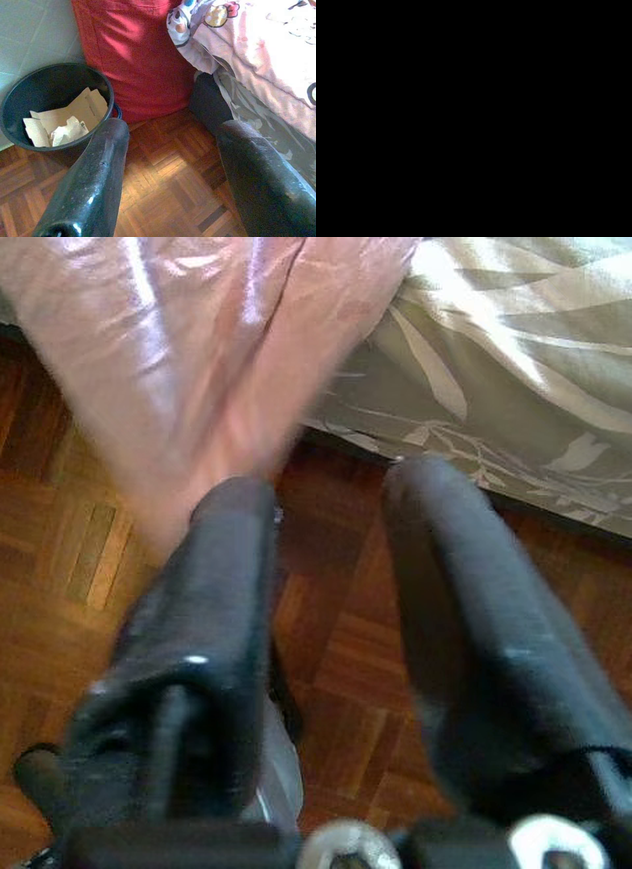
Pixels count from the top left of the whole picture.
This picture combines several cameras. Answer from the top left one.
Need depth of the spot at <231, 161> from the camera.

9 cm

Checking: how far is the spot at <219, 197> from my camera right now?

73 cm

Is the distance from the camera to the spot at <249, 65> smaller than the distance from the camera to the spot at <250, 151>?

Nope

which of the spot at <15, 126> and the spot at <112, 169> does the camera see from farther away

The spot at <15, 126>

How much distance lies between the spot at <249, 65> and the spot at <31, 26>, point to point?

58 cm

